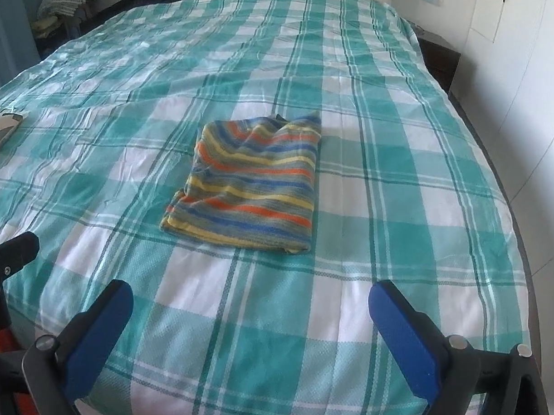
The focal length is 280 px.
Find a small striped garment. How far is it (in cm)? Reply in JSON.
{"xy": [246, 193], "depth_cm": 37.3}
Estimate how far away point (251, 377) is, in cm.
24.4
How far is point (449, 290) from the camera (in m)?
0.28
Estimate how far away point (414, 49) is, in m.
1.02
